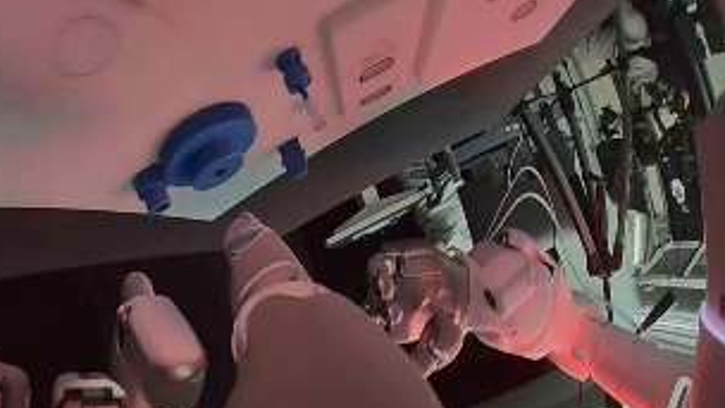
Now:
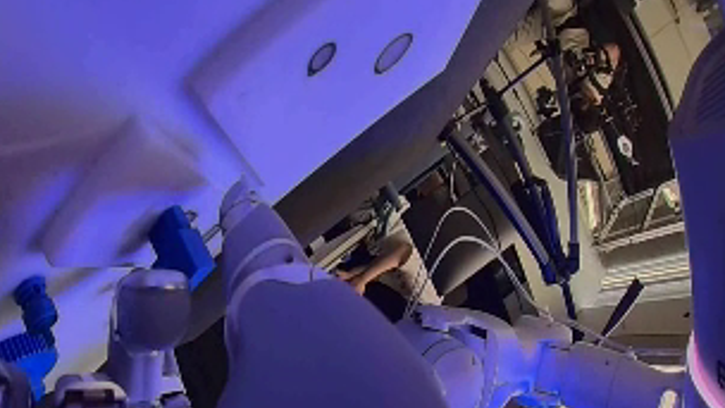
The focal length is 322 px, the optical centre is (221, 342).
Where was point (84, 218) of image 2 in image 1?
[364, 19]
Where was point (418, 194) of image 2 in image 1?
[472, 175]
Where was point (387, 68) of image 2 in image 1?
[512, 21]
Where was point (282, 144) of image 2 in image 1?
[444, 45]
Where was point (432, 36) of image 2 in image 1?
[541, 12]
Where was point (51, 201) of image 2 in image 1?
out of view
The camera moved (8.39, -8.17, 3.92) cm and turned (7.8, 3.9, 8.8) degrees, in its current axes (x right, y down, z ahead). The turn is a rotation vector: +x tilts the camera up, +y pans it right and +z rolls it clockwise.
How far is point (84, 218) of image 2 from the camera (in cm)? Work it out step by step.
Match in image 1: (364, 19)
Lens distortion: too large to triangulate
Depth by eye: about 9.4 cm
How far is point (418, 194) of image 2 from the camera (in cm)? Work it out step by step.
Match in image 1: (472, 175)
Lens distortion: too large to triangulate
Depth by eye: about 120.4 cm
